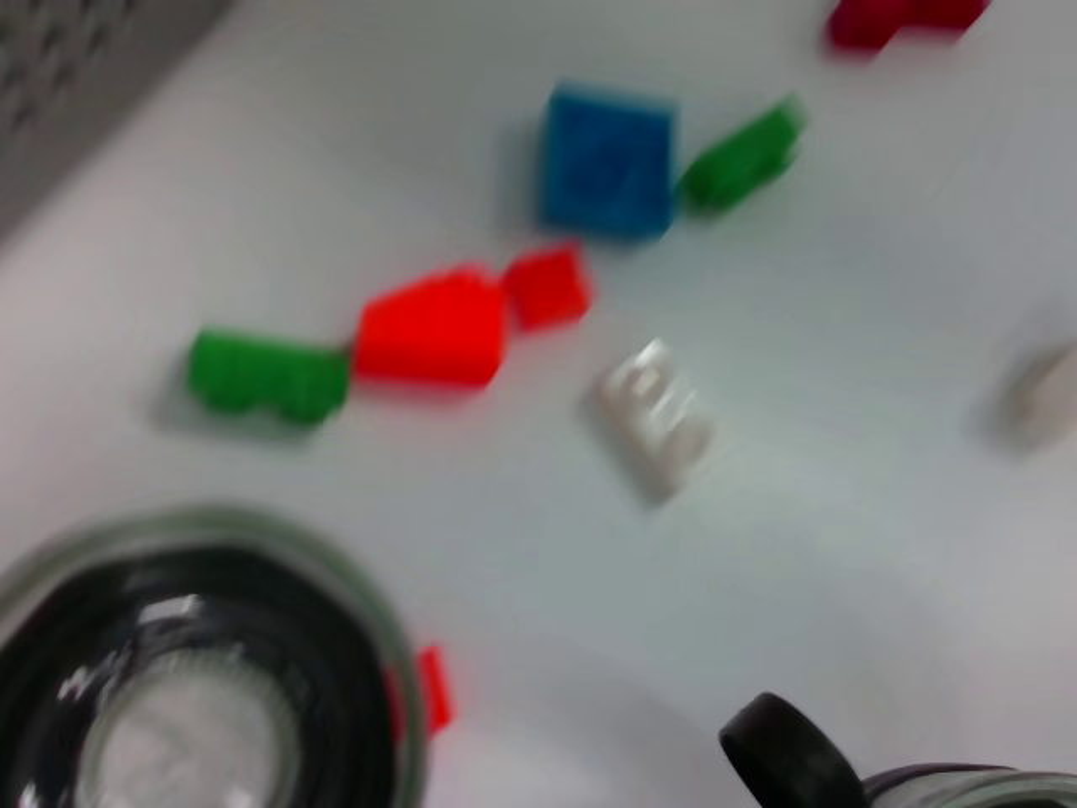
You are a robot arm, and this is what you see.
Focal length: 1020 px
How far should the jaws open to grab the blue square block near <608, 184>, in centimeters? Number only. 3.2
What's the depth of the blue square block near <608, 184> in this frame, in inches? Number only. 9.8
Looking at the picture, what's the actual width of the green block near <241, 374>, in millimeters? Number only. 15
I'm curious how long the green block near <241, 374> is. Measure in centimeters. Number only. 3.1
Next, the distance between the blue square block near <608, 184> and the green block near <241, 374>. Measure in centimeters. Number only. 10.0
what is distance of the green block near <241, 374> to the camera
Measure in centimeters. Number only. 20.8
